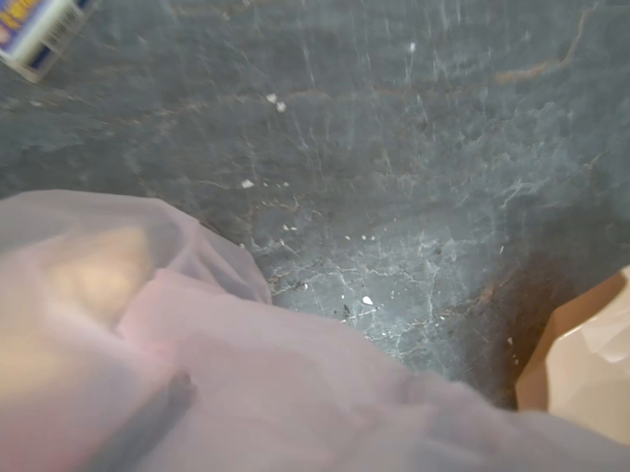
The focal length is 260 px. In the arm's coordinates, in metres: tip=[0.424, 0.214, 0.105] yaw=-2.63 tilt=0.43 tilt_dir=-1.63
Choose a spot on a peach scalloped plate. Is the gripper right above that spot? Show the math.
Peach scalloped plate: at (608, 347)
Going straight down, the gripper lands at: (260, 299)
Offset right in the image ≈ 0.356 m
Offset up in the image ≈ -0.077 m
Image right, in the arm's axes = (cos(yaw), sin(yaw)) = (cos(-2.63), sin(-2.63)) = (-0.872, -0.490)
Image up, in the arm's axes = (-sin(yaw), cos(yaw)) = (0.490, -0.872)
Move = offset right × image right + offset up × image up = 0.356 × (-0.872, -0.490) + (-0.077) × (0.490, -0.872) = (-0.348, -0.107) m
Goal = tip + move = (0.424, 0.214) + (-0.348, -0.107) = (0.076, 0.107) m
Length of the move = √((-0.348)² + (-0.107)²) = 0.364 m
Lined up (within 0.02 m)? 0.364 ≥ 0.02, so no
